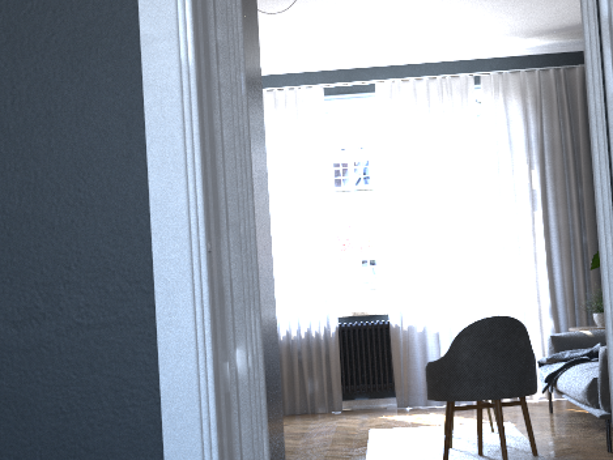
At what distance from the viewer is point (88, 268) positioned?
7.78 ft

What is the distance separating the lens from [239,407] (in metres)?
3.24

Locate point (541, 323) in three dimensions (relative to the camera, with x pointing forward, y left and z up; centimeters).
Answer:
(965, -196, -78)

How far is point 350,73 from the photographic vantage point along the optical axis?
10090 mm

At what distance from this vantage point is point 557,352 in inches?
335

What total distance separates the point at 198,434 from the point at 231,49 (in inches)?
53.8

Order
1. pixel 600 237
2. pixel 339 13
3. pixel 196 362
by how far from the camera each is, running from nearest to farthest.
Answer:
pixel 196 362
pixel 600 237
pixel 339 13

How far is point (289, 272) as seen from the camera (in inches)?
386

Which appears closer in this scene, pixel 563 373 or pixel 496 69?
pixel 563 373

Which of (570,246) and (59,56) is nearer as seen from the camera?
(59,56)

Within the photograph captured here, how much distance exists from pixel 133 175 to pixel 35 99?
0.85 ft

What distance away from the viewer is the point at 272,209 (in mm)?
9853

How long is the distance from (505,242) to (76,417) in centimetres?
765

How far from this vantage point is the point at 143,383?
2.35m

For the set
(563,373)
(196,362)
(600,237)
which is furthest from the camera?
(563,373)

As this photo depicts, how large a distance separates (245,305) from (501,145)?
679cm

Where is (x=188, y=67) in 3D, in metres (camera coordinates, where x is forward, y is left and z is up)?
(2.37, 0.24, 0.33)

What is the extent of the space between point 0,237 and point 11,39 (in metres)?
0.41

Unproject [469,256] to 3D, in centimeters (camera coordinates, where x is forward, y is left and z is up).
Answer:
(974, -138, -23)

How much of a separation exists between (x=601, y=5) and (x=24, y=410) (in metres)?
1.92

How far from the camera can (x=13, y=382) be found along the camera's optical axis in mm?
2367

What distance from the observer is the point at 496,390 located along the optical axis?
629cm

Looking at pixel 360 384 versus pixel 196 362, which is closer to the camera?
pixel 196 362
